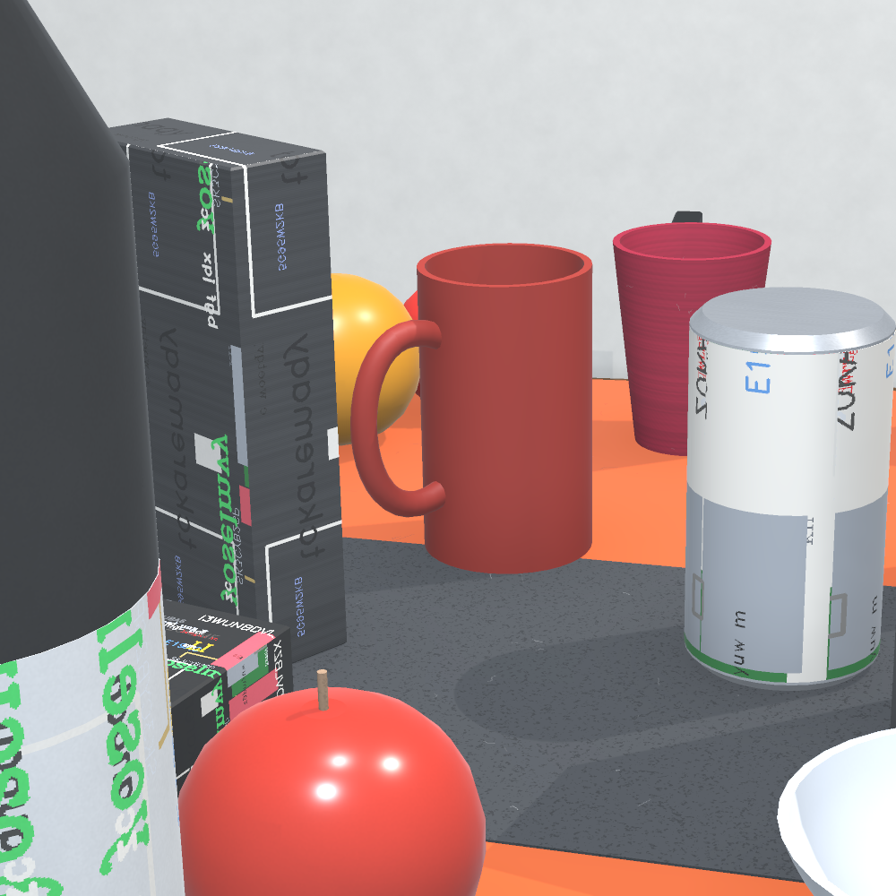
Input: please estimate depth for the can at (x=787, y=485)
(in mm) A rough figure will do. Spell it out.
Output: six hundred fifty-four millimetres
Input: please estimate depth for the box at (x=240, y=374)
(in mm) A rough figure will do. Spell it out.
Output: six hundred sixty-six millimetres
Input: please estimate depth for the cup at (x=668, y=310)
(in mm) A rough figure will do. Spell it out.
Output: eight hundred seventy-four millimetres
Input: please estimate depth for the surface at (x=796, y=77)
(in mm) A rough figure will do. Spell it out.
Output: three thousand eight hundred fifty-five millimetres
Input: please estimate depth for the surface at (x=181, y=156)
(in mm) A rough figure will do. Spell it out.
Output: six hundred sixty-three millimetres
